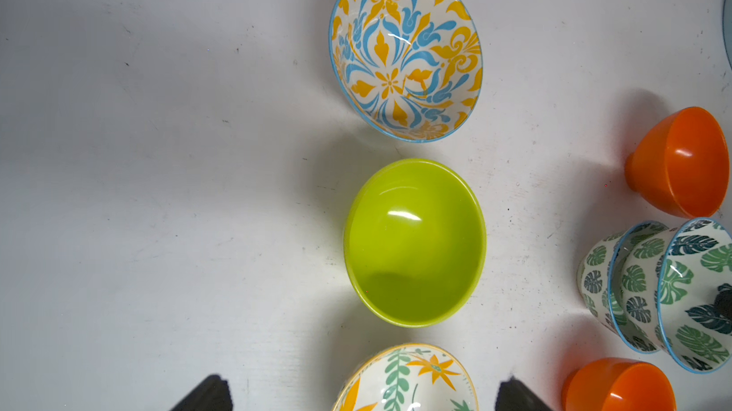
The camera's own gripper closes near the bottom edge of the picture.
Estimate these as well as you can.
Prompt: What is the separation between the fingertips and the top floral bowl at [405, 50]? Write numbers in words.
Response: twenty-six centimetres

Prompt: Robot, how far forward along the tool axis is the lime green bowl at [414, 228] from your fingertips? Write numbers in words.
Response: sixteen centimetres

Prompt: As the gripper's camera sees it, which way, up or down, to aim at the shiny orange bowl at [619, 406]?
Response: down

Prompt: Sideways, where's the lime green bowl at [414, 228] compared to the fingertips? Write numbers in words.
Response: four centimetres to the right

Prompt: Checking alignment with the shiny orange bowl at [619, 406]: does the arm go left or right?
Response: right

